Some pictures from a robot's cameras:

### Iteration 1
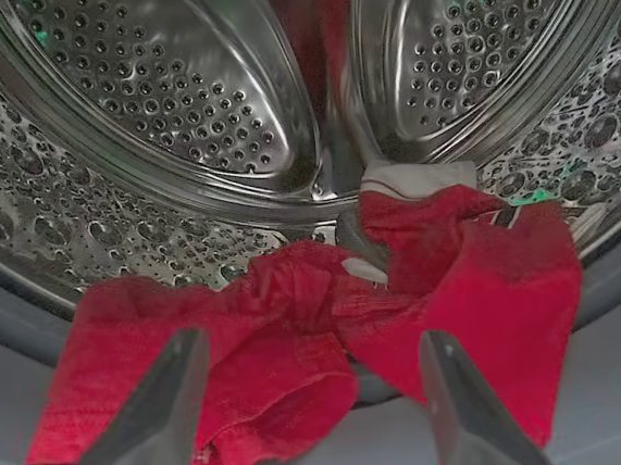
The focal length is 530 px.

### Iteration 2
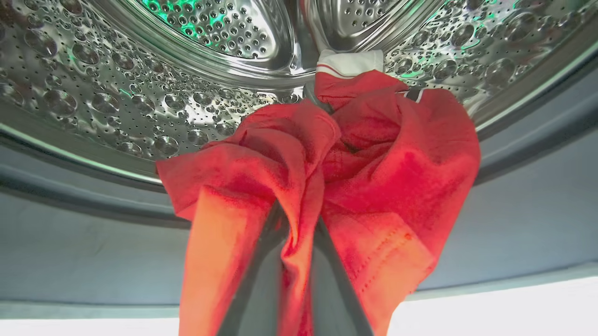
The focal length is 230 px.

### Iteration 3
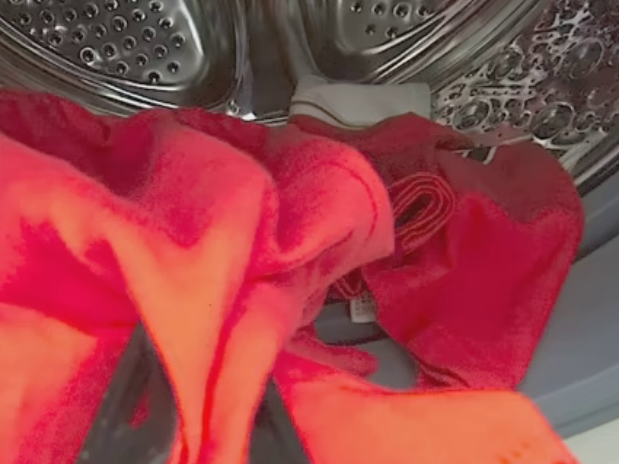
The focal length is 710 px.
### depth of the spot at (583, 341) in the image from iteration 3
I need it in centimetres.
I'd say 22.1cm.

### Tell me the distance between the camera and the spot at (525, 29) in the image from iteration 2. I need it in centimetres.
It's roughly 22.5cm from the lens.

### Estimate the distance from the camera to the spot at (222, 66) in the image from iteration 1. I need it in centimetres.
Around 46.1cm.

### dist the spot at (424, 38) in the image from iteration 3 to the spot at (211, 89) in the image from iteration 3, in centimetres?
Close to 16.1cm.

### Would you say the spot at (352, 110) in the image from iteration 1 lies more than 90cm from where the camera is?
no

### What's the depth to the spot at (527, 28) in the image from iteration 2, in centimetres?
The spot at (527, 28) in the image from iteration 2 sits about 22.3cm away.

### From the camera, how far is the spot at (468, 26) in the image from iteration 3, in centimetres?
52.9cm, roughly.

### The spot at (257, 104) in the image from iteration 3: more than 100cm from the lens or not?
no

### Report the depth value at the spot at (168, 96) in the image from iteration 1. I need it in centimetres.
The camera is 47.5cm from the spot at (168, 96) in the image from iteration 1.

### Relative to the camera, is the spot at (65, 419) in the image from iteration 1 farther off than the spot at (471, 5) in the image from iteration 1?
no

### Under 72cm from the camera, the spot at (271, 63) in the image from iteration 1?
yes

